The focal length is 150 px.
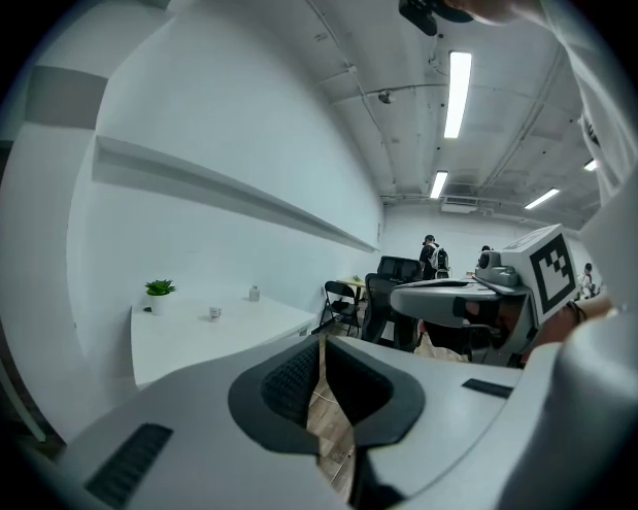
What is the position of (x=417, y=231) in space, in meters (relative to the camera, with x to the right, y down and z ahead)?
(2.957, -0.720, 4.187)

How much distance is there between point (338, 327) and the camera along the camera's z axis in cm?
241.3

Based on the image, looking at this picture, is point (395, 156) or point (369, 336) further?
point (395, 156)

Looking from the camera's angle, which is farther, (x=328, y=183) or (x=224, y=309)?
(x=328, y=183)

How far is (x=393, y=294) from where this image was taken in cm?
14.2

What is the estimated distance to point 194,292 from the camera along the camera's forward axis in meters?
0.793

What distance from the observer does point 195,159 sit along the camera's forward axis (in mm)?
602

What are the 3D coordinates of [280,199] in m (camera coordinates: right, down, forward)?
(-0.293, -0.430, 1.149)

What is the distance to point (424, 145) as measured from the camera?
224.1 centimetres

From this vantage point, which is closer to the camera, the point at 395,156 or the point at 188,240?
the point at 188,240

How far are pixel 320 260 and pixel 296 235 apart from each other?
568 mm

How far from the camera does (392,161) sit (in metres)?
2.908

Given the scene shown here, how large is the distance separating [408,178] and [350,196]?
225.0cm

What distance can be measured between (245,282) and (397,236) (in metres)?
4.523

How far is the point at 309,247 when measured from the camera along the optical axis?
1803 mm

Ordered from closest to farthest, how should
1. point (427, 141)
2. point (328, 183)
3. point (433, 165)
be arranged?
point (328, 183), point (427, 141), point (433, 165)

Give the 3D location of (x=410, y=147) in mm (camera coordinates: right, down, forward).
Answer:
(1747, -2063, 2393)

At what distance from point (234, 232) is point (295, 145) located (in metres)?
0.912

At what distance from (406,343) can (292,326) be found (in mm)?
992

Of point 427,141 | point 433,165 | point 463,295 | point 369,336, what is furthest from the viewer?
point 433,165

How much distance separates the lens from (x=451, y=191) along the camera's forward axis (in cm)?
314.5

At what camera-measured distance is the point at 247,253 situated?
3.683 feet

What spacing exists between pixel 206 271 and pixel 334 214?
1513mm
